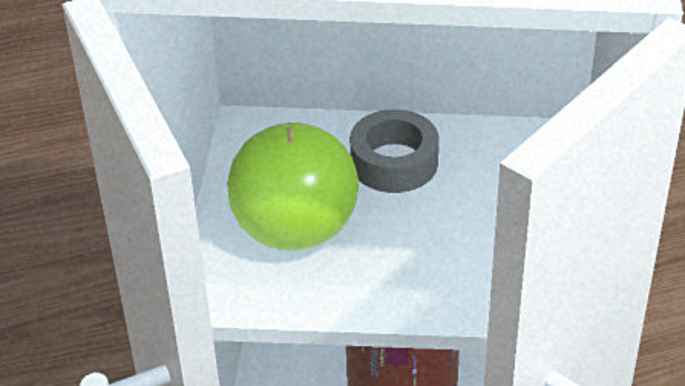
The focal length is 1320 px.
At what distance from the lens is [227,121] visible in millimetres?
787

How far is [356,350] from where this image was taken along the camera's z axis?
2.732ft

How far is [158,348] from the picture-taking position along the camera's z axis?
57.1 cm

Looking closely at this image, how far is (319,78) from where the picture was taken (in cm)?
77.8

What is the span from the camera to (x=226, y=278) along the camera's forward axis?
2.284ft

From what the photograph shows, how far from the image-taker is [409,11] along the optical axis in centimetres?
52.7

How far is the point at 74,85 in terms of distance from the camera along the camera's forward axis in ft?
3.795

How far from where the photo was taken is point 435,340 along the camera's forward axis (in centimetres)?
66.6
